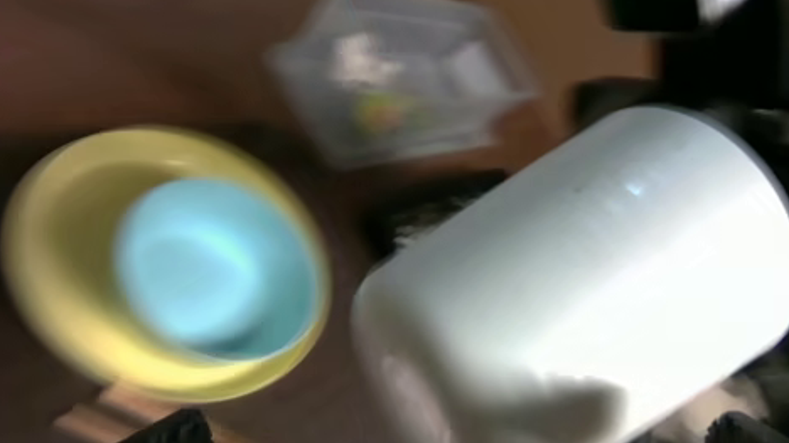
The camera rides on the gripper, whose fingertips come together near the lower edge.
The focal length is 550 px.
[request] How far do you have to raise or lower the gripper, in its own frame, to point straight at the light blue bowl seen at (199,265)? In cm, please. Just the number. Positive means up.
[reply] -10
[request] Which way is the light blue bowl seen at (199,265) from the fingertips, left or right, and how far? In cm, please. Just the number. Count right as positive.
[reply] -17
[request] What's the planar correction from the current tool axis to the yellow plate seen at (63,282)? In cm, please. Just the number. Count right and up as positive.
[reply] -21, -7
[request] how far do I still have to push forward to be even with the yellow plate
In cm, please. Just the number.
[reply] 18
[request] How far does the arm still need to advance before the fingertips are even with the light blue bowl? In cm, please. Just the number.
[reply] 24
